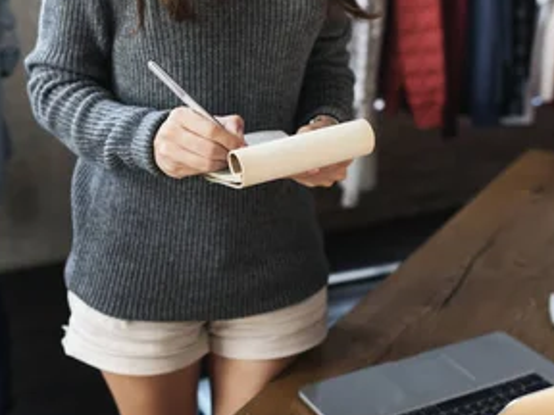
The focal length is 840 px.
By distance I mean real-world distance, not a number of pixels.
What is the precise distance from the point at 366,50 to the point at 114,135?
1.81 metres

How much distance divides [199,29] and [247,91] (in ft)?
0.32

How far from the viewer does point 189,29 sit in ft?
3.33

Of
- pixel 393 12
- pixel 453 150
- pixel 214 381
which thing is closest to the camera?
pixel 214 381

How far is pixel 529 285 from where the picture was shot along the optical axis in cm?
141

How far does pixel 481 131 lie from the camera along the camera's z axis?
3921 mm

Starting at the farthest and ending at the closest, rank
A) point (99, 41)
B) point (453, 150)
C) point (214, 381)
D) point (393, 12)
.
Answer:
1. point (453, 150)
2. point (393, 12)
3. point (214, 381)
4. point (99, 41)

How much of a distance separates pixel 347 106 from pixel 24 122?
2.02 m

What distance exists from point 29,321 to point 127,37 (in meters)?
2.01

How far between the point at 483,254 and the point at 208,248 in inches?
25.2

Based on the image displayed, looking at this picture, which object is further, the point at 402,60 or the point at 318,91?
the point at 402,60

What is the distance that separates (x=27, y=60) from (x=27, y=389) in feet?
5.33

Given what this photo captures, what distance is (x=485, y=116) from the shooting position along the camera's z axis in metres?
2.90

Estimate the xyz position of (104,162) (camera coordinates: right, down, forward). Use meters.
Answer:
(-0.21, -0.05, 1.00)

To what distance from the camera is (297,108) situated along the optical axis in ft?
3.91

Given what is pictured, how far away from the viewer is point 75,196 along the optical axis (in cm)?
113

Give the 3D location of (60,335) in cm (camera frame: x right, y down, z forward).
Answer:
(-72, 43, 275)

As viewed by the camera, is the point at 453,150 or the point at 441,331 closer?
the point at 441,331

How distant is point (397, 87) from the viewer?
281 centimetres

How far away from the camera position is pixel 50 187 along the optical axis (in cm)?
306

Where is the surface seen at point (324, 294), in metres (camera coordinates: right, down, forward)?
(0.07, 0.13, 1.21)

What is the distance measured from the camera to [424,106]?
2.80 metres

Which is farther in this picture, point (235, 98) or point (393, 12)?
point (393, 12)
